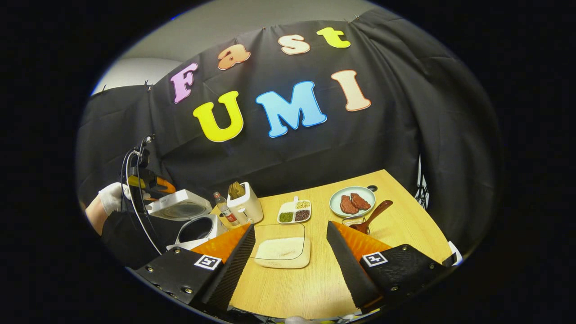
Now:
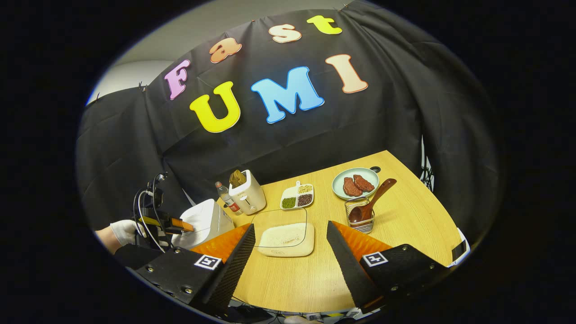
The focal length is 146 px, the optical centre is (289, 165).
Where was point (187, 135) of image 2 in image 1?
[188, 141]
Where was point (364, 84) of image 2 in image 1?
[367, 102]
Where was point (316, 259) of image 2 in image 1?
[311, 271]
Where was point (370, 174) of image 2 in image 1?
[367, 193]
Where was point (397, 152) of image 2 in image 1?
[394, 171]
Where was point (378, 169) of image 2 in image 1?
[375, 188]
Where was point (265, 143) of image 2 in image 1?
[265, 157]
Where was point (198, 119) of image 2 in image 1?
[200, 127]
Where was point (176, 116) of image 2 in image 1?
[178, 121]
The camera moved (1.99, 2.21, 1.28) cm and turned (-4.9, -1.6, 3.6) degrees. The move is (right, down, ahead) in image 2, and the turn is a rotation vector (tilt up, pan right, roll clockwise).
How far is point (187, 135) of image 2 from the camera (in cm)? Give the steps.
Same point in image 1: (188, 141)
Lens distortion: too large to triangulate
Depth by eye ≈ 81.4 cm
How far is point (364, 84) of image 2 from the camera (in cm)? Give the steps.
Same point in image 1: (367, 102)
Lens distortion: too large to triangulate
Depth by eye ≈ 63.2 cm
